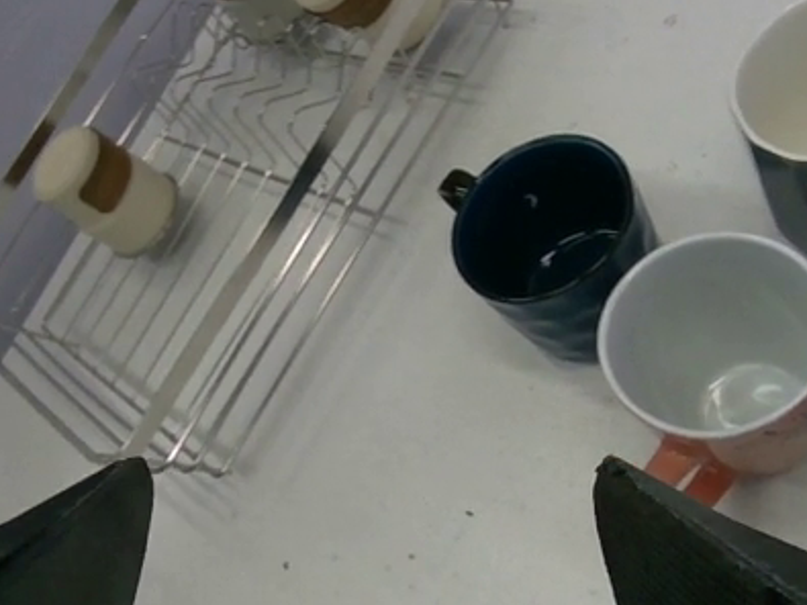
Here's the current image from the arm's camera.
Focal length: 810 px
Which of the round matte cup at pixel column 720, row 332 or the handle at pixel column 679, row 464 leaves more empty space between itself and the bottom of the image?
the round matte cup
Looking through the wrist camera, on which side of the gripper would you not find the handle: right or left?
left
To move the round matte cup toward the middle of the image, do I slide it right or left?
left
